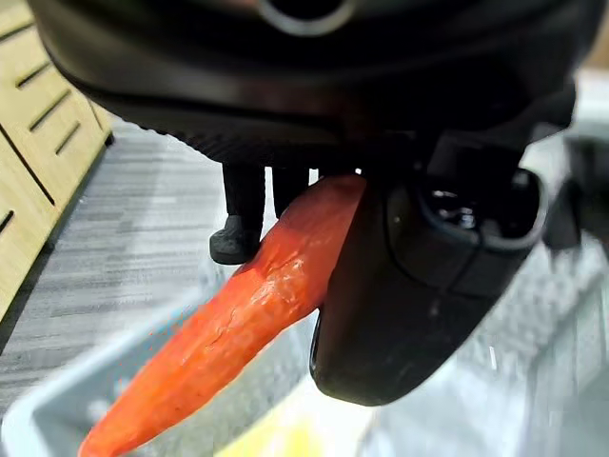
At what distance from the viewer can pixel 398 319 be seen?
68 millimetres

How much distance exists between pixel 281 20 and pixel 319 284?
75mm

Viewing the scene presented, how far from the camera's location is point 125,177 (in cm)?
105.6

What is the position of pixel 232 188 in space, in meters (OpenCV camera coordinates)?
(-0.035, -0.021, 0.119)

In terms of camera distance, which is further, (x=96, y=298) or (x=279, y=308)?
(x=96, y=298)

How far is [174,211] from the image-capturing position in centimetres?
96.5

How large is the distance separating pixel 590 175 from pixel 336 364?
120 mm

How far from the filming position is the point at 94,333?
0.677 m

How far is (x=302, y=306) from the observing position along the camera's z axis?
3.84 inches

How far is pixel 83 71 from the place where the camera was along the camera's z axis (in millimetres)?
45

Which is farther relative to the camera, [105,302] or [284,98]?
[105,302]

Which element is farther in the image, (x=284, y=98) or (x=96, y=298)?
(x=96, y=298)

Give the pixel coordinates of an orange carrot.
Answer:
(237, 324)

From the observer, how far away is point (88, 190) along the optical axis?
0.994 meters

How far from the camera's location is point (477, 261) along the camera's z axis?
0.056 meters

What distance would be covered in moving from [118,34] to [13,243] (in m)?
0.893

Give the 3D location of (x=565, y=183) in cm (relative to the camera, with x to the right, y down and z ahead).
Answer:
(10.0, -2.2, 11.7)

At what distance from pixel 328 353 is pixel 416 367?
25mm
